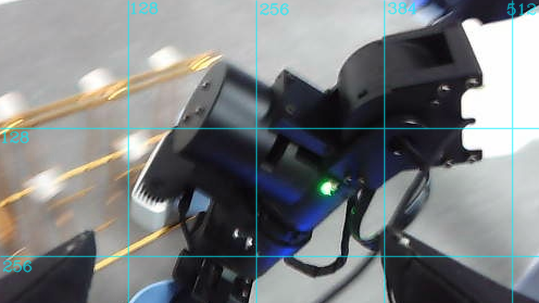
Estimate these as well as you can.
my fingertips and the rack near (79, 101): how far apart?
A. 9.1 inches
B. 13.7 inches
B
